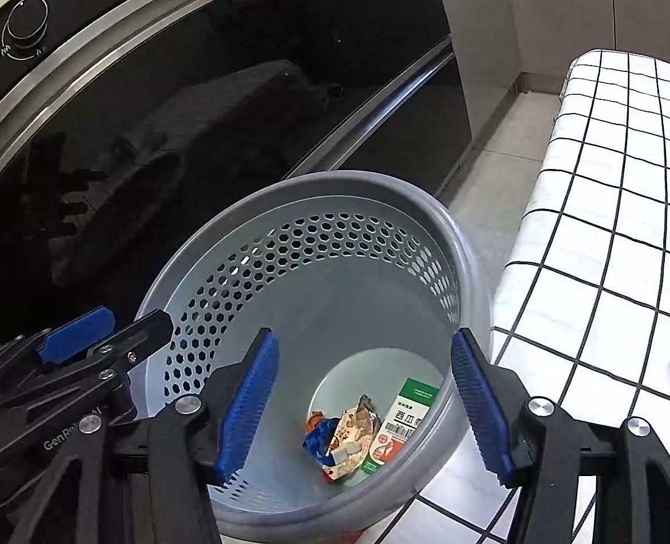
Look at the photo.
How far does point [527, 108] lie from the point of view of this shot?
94.7 centimeters
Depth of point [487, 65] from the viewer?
76.2 centimeters
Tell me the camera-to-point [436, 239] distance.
20.6 centimeters
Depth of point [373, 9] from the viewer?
43.4 centimeters
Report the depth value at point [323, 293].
37.1 centimeters
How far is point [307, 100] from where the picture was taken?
42.2 centimeters
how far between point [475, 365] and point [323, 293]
28.2 centimeters
